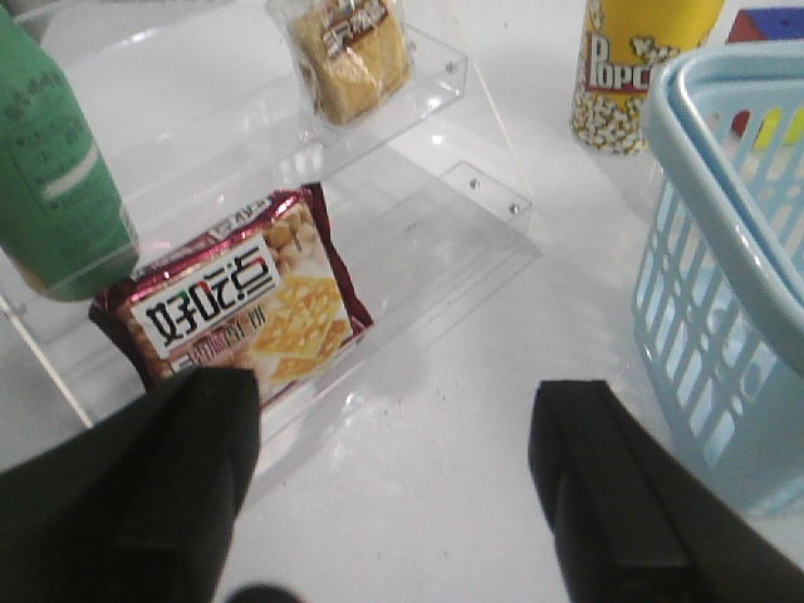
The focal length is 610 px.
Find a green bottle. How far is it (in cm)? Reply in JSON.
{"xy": [68, 238], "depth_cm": 32.1}
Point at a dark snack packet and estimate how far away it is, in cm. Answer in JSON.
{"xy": [255, 295], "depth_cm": 36.2}
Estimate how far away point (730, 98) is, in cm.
36.1
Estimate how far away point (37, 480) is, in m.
0.075
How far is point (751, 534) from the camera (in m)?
0.074
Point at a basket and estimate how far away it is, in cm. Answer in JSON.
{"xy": [719, 295], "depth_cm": 32.4}
